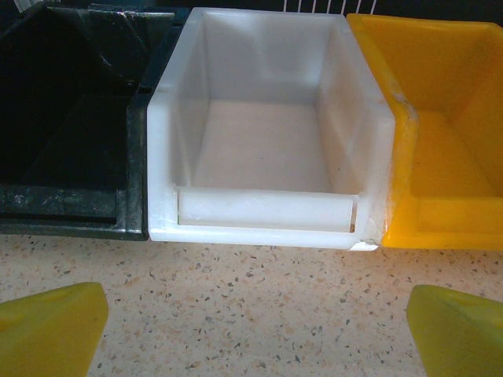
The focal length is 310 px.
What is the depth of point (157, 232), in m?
0.159
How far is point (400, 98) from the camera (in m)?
0.156
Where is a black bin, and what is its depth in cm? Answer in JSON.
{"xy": [82, 68], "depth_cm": 27.1}
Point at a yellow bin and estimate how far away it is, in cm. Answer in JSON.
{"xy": [437, 70], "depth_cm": 26.0}
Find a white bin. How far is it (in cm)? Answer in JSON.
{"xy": [271, 121], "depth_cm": 27.5}
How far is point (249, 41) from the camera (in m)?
0.250
